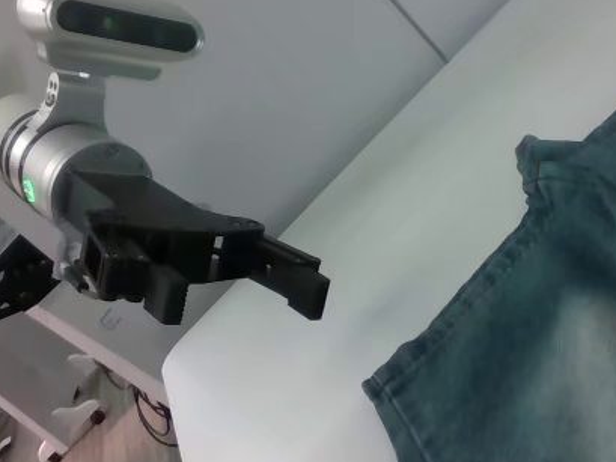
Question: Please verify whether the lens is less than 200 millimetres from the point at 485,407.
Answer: no

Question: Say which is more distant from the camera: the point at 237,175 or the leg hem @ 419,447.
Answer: the point at 237,175

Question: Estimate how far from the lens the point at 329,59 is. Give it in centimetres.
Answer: 85.3 centimetres

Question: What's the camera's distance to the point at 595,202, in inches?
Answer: 18.9 inches

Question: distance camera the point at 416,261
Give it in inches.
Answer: 24.6 inches

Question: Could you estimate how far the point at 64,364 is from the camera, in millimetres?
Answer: 3779 millimetres

